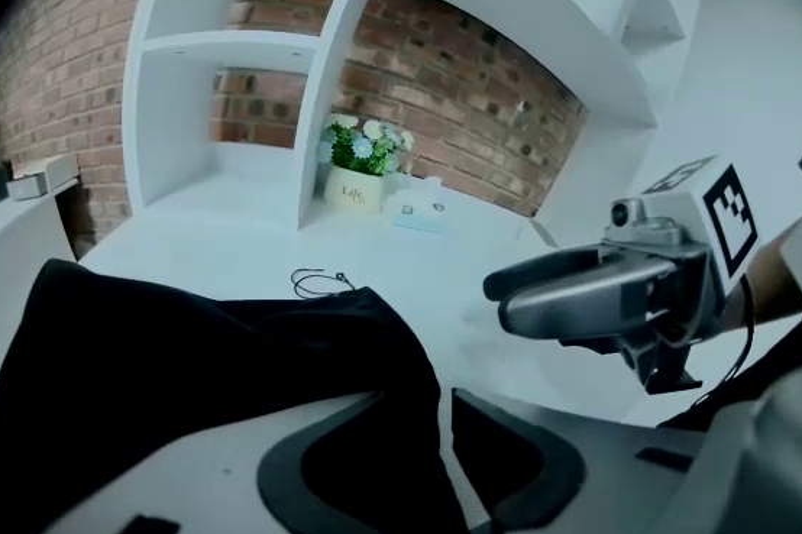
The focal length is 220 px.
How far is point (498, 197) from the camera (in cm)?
71.0
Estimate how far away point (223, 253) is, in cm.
21.0
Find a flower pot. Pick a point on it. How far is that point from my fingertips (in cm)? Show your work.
Where the fingertips would meet: pixel (438, 385), depth ≈ 11.0 cm
Flower pot: pixel (349, 187), depth ≈ 39.3 cm
Forward = object depth - fingertip depth = 39.3 - 11.0 = 28.3 cm
Right of the fingertips ≈ -15.2 cm
Down from the fingertips ≈ -24.4 cm
Distance = √(forward² + right² + down²) = √(28.3² + (-15.2)² + (-24.4)²) = 40.3 cm
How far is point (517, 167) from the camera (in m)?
0.649
